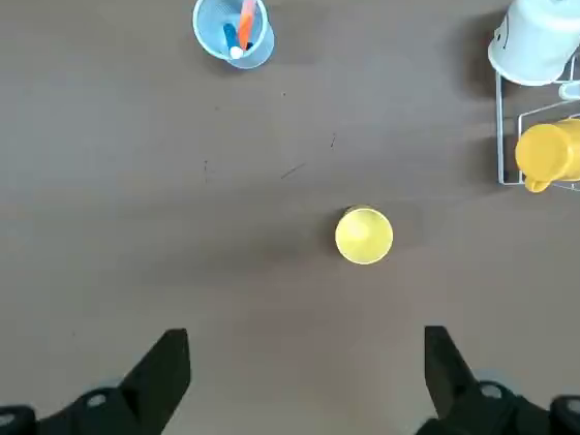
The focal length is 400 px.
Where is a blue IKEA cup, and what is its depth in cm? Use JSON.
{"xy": [217, 8], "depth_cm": 51.0}
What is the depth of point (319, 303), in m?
0.64
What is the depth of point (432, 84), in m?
0.58
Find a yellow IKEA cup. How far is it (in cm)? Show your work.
Location: (364, 232)
Opposite edges: (340, 220), (387, 251)
Span in the image = √((387 − 340)² + (251 − 220)²) = 56 px
True span ≈ 7.7 cm
Distance from the camera = focal length × true span ÷ span in the image = 400 × 7.7 ÷ 56 = 55.0 cm
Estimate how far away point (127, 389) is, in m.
0.11
